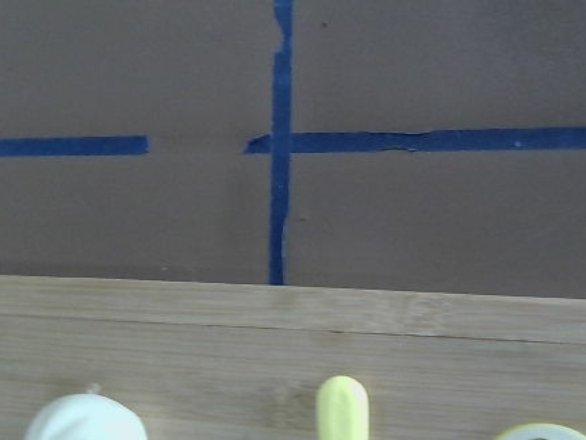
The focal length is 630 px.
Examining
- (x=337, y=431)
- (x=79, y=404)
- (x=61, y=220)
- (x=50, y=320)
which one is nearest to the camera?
(x=337, y=431)

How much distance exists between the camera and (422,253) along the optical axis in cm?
29.0

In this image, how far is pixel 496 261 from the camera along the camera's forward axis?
0.280m

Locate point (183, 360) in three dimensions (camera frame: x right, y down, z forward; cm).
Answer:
(-5.3, 6.8, 30.3)

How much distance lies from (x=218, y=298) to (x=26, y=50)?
0.591ft

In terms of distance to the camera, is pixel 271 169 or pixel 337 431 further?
pixel 271 169

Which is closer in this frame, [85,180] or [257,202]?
[257,202]

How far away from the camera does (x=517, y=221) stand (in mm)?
279

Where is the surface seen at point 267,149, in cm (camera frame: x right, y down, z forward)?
(-1.3, -3.5, 31.7)

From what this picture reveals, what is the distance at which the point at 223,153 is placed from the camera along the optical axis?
324mm

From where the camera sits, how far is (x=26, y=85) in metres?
0.360

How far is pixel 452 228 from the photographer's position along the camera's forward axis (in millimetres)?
287

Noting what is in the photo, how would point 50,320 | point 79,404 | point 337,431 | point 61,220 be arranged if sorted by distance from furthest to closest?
point 61,220, point 50,320, point 79,404, point 337,431

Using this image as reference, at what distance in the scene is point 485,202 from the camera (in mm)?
284

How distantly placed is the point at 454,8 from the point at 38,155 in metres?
0.231

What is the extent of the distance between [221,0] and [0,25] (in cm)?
13.1

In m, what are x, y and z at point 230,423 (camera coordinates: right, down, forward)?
(-0.029, 0.096, 0.293)

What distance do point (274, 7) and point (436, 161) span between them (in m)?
0.113

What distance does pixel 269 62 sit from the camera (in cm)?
31.9

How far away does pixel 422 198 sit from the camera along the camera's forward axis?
29.2 cm

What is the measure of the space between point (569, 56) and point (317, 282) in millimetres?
156

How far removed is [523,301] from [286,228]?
0.118m
